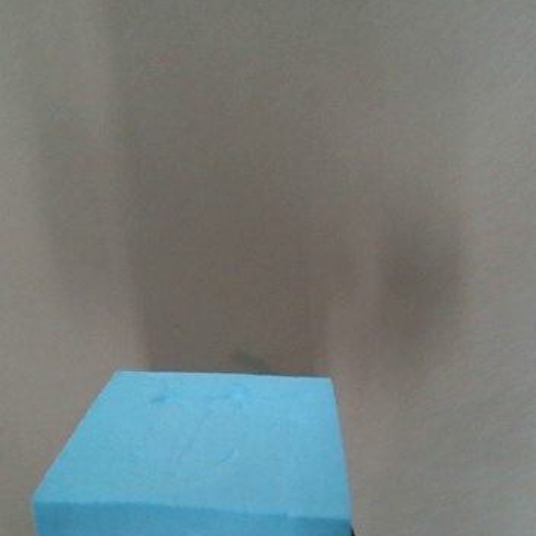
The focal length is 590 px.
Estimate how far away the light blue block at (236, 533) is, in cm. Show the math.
Actual size ≈ 5.9 cm
Edge pixels: (38, 533), (349, 533)
Size in the image = 349 − 38 = 311 px
Distance from the camera = focal length × actual size ÷ size in the image = 590 × 5.9 ÷ 311 = 11.2 cm
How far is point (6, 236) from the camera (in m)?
0.236
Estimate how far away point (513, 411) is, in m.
0.191
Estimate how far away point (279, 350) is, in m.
0.211
